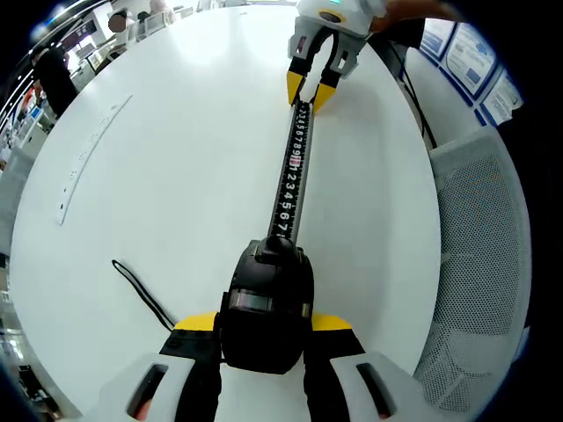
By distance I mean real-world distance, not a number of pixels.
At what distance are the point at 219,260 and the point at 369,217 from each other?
0.523 feet

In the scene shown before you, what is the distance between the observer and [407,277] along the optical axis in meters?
0.159

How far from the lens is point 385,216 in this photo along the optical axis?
0.177 meters

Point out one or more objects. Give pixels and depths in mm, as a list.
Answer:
- blade (295, 168): 186 mm
- black tape measure case (266, 304): 78 mm

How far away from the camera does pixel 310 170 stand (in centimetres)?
19.2

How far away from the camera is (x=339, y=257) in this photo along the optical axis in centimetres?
16.8

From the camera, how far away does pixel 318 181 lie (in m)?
0.189

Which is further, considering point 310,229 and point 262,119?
point 262,119

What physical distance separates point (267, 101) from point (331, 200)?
169mm

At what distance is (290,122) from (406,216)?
18.4cm

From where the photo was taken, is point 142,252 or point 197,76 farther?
point 197,76

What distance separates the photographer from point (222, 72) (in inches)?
10.05

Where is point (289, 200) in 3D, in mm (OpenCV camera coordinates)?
(18, -21, 177)

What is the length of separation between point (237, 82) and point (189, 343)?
339 mm

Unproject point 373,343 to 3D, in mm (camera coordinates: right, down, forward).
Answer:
(107, 126, 142)

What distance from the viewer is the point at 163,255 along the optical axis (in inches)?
6.72

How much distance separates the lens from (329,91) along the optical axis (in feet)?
0.596

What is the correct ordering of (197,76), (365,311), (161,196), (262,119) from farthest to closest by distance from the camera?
(197,76), (262,119), (161,196), (365,311)
